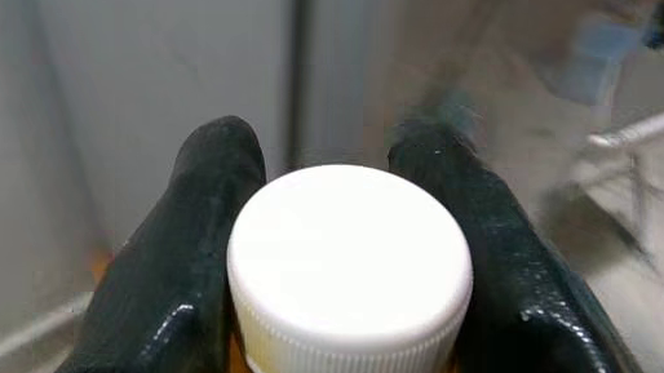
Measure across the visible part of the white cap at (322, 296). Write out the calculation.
Physical size ≈ 2.7 cm
Edge pixels: (231, 296), (470, 296)
Size in pixels = 470 − 231 = 239 px
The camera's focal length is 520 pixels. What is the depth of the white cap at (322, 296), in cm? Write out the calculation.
Distance from the camera = focal length × physical size / size in pixels = 520 × 2.7 / 239 = 5.9 cm
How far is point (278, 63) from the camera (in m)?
0.24
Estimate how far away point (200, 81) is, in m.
0.31
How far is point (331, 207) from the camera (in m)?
0.07
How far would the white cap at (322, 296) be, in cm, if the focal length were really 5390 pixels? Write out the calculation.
Distance from the camera = focal length × physical size / size in pixels = 5390 × 2.7 / 239 = 60.9 cm
